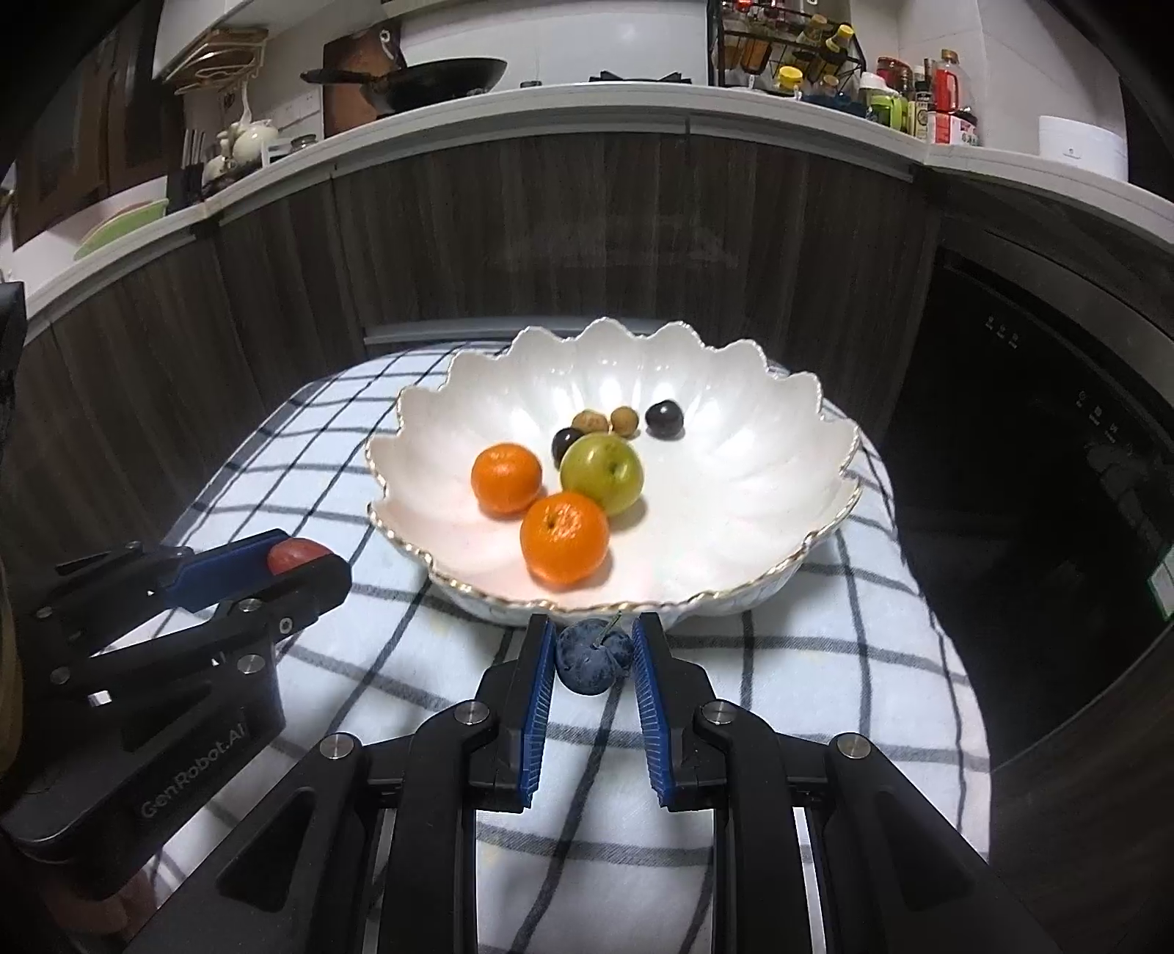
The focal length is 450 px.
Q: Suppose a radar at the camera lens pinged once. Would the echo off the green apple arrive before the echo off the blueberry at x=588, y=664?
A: no
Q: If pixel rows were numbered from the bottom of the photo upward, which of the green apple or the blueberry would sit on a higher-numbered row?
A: the green apple
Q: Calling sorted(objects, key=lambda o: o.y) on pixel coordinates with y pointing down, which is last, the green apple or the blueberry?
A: the blueberry
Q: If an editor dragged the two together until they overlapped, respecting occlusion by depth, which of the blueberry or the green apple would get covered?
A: the green apple
